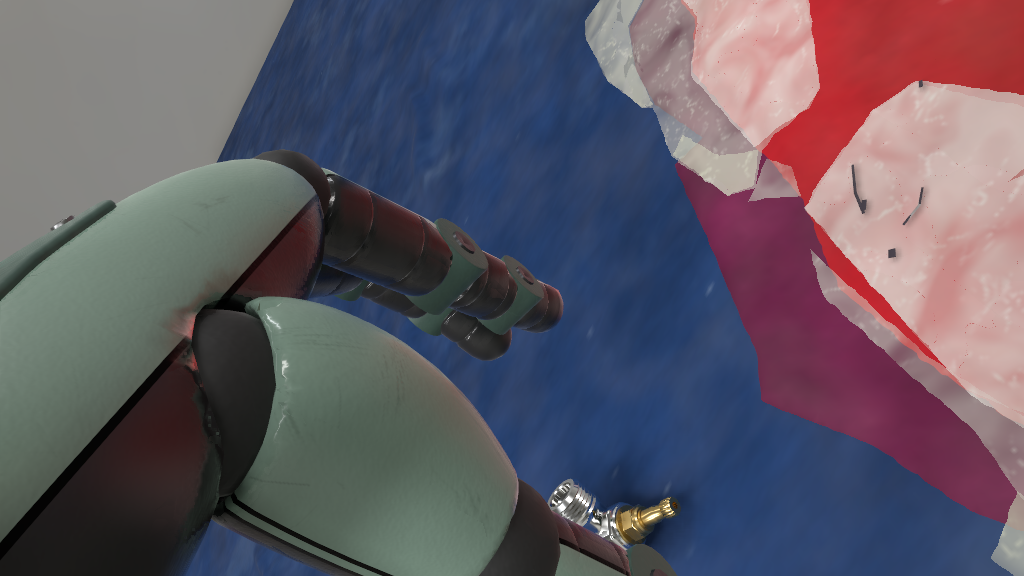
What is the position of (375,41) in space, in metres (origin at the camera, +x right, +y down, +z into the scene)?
(-0.142, -0.257, 0.837)

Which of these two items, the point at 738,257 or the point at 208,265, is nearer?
the point at 208,265

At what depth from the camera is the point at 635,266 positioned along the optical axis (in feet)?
1.287

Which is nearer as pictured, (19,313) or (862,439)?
(19,313)

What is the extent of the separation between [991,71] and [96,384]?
0.290m

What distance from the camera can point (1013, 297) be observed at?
238 mm

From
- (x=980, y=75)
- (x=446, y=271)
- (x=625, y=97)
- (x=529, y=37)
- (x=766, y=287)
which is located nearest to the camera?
(x=446, y=271)

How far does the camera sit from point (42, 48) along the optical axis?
47.38 inches

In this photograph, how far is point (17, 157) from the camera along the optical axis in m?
1.289

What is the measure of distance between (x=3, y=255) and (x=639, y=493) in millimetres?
1398

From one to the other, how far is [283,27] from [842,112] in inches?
43.09

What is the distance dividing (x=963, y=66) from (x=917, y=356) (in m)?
0.102

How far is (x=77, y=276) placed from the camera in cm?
7.2

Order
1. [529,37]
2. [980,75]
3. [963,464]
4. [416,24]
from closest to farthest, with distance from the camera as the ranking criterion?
[963,464] → [980,75] → [529,37] → [416,24]

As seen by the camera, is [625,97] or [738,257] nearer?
[738,257]

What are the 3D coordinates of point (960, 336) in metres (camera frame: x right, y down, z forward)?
(0.139, 0.015, 0.249)

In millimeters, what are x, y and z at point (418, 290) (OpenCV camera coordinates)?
(-17, 0, 144)

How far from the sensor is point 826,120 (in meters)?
0.316

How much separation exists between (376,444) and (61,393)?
0.029 meters

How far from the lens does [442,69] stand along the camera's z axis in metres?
0.657

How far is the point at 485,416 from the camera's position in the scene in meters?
0.460

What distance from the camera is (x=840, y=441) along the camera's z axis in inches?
10.88

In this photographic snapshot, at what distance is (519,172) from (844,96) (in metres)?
0.235
